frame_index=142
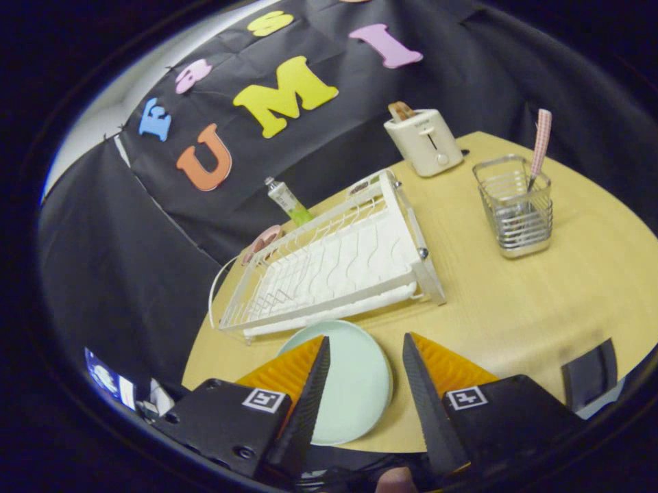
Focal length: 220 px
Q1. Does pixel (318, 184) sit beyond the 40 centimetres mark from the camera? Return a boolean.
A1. true

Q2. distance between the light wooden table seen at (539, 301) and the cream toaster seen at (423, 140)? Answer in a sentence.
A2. The vector from the light wooden table seen at (539, 301) to the cream toaster seen at (423, 140) has a length of 42.3 centimetres.

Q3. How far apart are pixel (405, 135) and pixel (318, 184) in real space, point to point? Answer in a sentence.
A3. The 3D distance between pixel (405, 135) and pixel (318, 184) comes to 47.7 centimetres.

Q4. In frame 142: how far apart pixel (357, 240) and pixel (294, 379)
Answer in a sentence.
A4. Measured in 3D, the distance from pixel (357, 240) to pixel (294, 379) is 36.0 centimetres.

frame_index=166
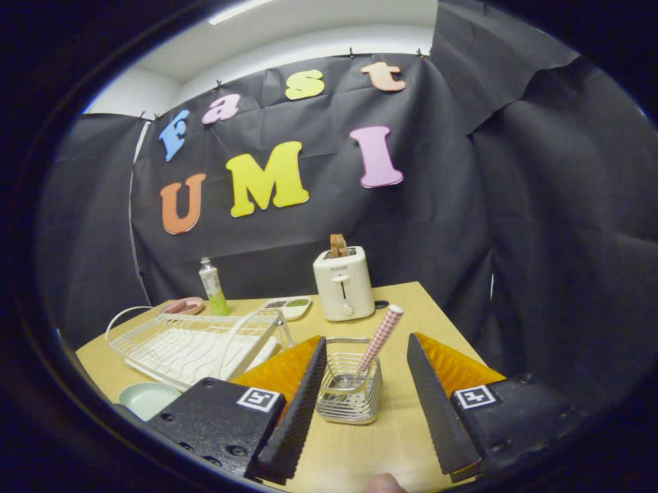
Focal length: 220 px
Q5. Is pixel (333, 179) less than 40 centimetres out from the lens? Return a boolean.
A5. false

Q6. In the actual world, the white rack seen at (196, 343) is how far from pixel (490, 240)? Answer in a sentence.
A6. As the crow flies, the white rack seen at (196, 343) to pixel (490, 240) is 105.8 centimetres.

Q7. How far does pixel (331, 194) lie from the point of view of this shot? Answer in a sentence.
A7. Seen from the camera, pixel (331, 194) lies at a depth of 80.7 centimetres.

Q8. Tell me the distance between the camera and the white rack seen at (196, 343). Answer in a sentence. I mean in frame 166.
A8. The camera depth at the white rack seen at (196, 343) is 39.4 centimetres.

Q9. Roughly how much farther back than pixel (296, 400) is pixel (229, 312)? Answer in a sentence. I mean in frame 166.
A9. Measured from the camera, pixel (229, 312) sits behind pixel (296, 400) by 56.8 centimetres.

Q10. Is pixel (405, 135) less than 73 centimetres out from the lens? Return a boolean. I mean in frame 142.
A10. true

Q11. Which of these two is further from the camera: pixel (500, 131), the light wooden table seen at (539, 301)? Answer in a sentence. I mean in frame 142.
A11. As for pixel (500, 131) and the light wooden table seen at (539, 301), the farther away is pixel (500, 131).

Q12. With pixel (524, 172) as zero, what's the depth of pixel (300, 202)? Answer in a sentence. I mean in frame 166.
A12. Pixel (300, 202) is farther from the camera than pixel (524, 172) by 40.9 centimetres.

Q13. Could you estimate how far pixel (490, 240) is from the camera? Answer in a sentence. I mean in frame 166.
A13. The distance between the lens and pixel (490, 240) is 71.8 centimetres.

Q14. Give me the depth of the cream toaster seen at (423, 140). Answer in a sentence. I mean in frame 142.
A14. The estimated depth of the cream toaster seen at (423, 140) from the camera is 39.7 centimetres.

